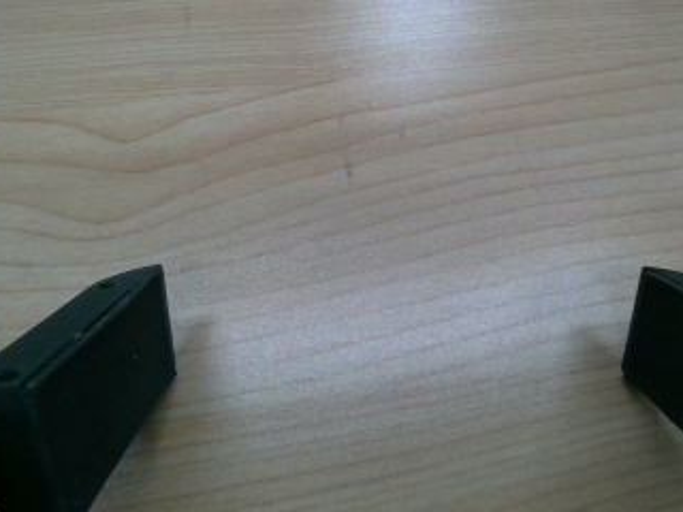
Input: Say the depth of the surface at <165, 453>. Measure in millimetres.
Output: 90 millimetres.
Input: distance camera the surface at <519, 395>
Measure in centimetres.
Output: That's 9.2 centimetres.
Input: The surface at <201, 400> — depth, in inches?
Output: The camera is 3.7 inches from the surface at <201, 400>.
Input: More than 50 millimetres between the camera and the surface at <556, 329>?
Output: yes
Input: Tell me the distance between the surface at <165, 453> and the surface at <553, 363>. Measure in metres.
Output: That's roughly 0.080 metres.
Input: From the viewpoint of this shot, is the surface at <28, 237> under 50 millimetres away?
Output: no
